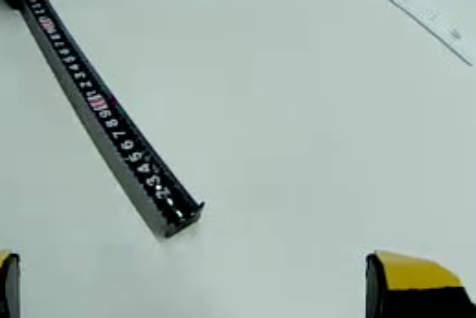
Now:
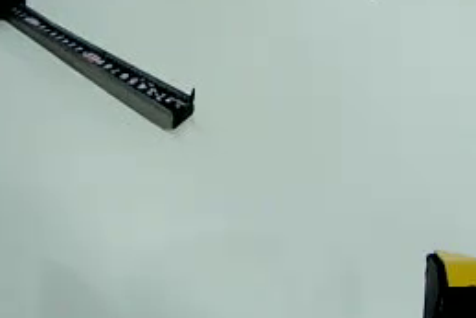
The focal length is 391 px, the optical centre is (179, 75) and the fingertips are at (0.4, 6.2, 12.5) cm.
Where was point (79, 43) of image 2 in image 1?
[90, 75]
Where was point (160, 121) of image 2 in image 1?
[154, 225]
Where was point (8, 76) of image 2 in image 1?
[0, 98]
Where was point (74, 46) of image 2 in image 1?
[82, 79]
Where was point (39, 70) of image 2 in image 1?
[39, 99]
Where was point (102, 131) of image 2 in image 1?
[82, 214]
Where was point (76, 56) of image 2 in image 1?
[80, 94]
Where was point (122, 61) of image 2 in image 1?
[129, 120]
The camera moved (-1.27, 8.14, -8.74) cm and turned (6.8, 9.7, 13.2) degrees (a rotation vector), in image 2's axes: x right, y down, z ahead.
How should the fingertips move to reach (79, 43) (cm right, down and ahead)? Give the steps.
Match in image 1: (90, 75)
Lens distortion: small
With the camera's turn undone = (90, 75) rotated by (-6.8, -9.7, -13.2) degrees = (24, 152)
Parallax in y = 152 - 43 = 109 px
Pixels from centre = 152 - 75 = 77 px
Depth = (focal length * move down - pixels from centre * move ahead) / parallax = (391 * 8.14 - 77 * (-8.74)) / 109 = (3182.74 - (-672.98)) / 109 = 3855.72 / 109 = 35.4 cm
Right of the camera: about -9.2 cm
Down from the camera: about -3.0 cm
From the fingertips = (right, down, depth) - fingertips = (-9.2, -3.0, 35.4) - (0.4, 6.2, 12.5) = (-9.6, -9.2, 22.9) cm
Between the fingers? no
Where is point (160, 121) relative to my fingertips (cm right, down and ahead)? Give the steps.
Match in image 1: (154, 225)
Lens distortion: small
With the camera's turn undone = (154, 225) rotated by (-6.8, -9.7, -13.2) degrees = (127, 294)
Parallax in y = 294 - 121 = 173 px
Pixels from centre = 294 - 75 = 219 px
Depth = (focal length * move down - pixels from centre * move ahead) / parallax = (391 * 8.14 - 219 * (-8.74)) / 173 = (3182.74 - (-1914.06)) / 173 = 5096.8 / 173 = 29.5 cm
Right of the camera = (x - centre x) * depth / focal length = (160 - 179) * 29.5 / 391 = -1.4 cm
Down from the camera = (y - centre y) * depth / focal length = (121 - 75) * 29.5 / 391 = 3.5 cm
From the fingertips = (right, down, depth) - fingertips = (-1.4, 3.5, 29.5) - (0.4, 6.2, 12.5) = (-1.8, -2.7, 17.0) cm
Between the fingers? no
